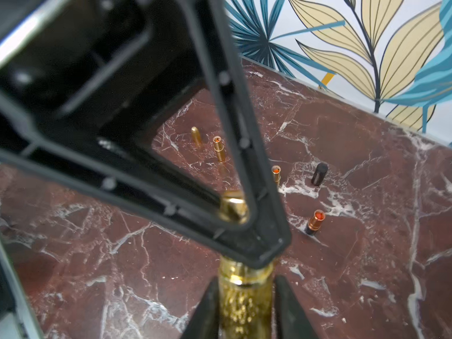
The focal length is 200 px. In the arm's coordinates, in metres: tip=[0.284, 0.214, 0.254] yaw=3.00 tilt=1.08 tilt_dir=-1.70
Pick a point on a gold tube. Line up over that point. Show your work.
Gold tube: pixel (246, 332)
Going straight down, the gripper lands at: (249, 312)
Offset right in the picture ≈ -0.001 m
Offset up in the picture ≈ -0.016 m
Picture right, in the arm's axes = (cos(yaw), sin(yaw)) = (cos(3.00), sin(3.00)) = (-0.990, 0.141)
Picture up, in the arm's axes = (-sin(yaw), cos(yaw)) = (-0.141, -0.990)
Move = offset right × picture right + offset up × picture up = -0.001 × (-0.990, 0.141) + (-0.016) × (-0.141, -0.990) = (0.003, 0.016) m
Target = tip + move = (0.284, 0.214) + (0.003, 0.016) = (0.287, 0.230) m
Length of the move = √(0.003² + 0.016²) = 0.016 m
Lined up before the move (within 0.02 m)? 0.016 < 0.02, so yes
